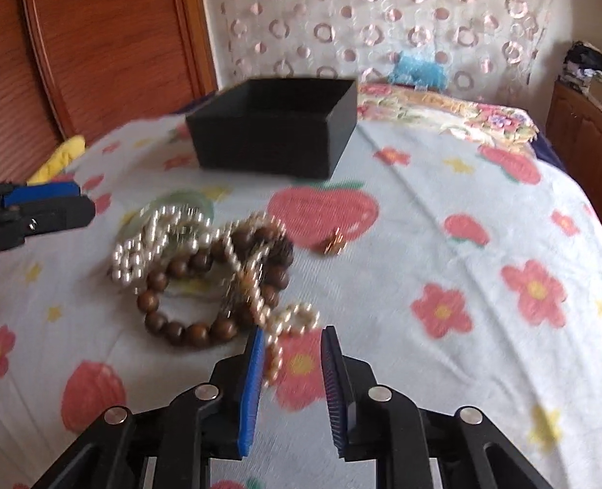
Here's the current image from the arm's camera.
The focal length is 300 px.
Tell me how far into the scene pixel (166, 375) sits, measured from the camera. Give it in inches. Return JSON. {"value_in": 5.2}
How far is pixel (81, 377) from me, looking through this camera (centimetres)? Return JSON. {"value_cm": 12.7}
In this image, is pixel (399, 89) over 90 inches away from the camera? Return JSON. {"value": false}
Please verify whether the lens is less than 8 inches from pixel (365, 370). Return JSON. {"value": true}
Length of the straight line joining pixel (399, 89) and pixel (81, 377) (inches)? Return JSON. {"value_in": 56.7}
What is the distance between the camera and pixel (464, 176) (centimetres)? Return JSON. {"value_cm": 23.6}
